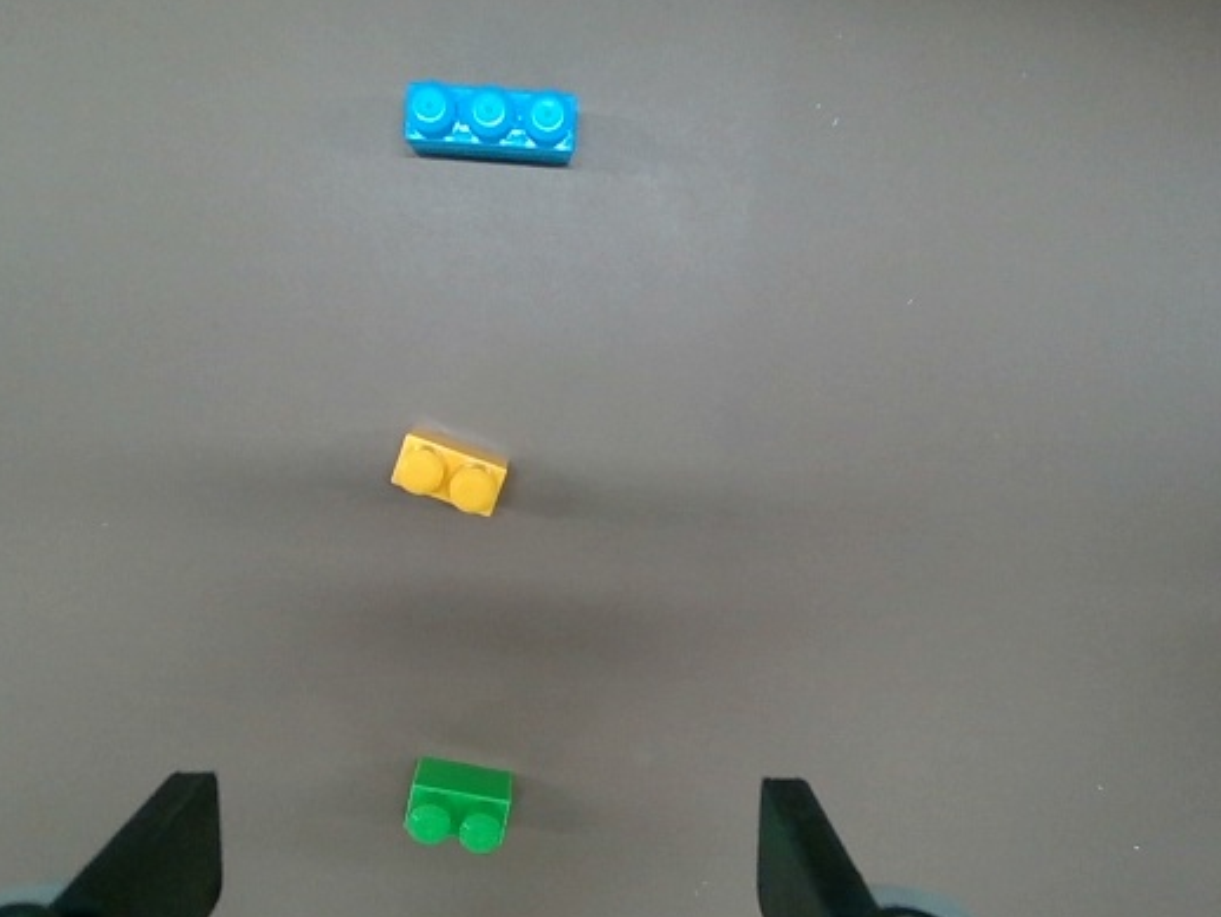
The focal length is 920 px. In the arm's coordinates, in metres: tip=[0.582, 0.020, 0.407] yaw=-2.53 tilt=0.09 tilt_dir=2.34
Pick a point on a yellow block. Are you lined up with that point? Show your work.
Yellow block: at (437, 465)
Where the gripper would land: (525, 432)
Offset right in the picture ≈ -0.050 m
Offset up in the picture ≈ -0.011 m
Picture right, in the arm's axes = (cos(yaw), sin(yaw)) = (cos(-2.53), sin(-2.53)) = (-0.819, -0.574)
Picture up, in the arm's axes = (-sin(yaw), cos(yaw)) = (0.574, -0.819)
Move = offset right × picture right + offset up × picture up = -0.050 × (-0.819, -0.574) + (-0.011) × (0.574, -0.819) = (0.035, 0.038) m
Goal = tip + move = (0.582, 0.020) + (0.035, 0.038) = (0.617, 0.058) m
Distance to move = √(0.035² + 0.038²) = 0.052 m
Lined up (within 0.02 m)? 0.052 ≥ 0.02, so no
